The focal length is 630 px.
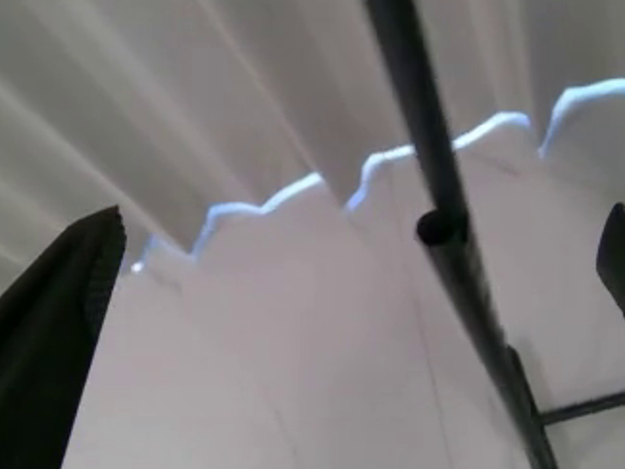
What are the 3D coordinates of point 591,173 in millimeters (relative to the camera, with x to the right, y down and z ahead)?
(521, -113, 1166)

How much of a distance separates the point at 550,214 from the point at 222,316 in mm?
682

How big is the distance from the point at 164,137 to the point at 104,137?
116 mm

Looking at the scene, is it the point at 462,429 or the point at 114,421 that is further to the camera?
the point at 114,421

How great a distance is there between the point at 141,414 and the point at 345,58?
0.804 metres

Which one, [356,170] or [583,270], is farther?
[356,170]

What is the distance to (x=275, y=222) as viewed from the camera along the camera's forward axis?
1.386 meters

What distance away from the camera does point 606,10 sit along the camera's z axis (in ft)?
3.473

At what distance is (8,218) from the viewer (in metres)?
1.284

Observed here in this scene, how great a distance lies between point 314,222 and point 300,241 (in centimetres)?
5.2

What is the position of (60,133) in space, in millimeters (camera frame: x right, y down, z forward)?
(-442, -177, 1096)

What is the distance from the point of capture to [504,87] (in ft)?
3.918

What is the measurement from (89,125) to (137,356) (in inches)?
19.85

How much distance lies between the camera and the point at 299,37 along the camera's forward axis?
1075 mm

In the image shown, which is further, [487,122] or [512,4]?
[487,122]

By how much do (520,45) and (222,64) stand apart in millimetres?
501

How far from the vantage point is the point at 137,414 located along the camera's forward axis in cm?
126.2

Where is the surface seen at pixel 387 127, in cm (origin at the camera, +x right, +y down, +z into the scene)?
(15.3, -21.6, 127.5)

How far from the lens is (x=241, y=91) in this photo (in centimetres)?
111.8

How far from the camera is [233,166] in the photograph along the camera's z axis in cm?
130.8

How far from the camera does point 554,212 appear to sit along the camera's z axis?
1.156 metres
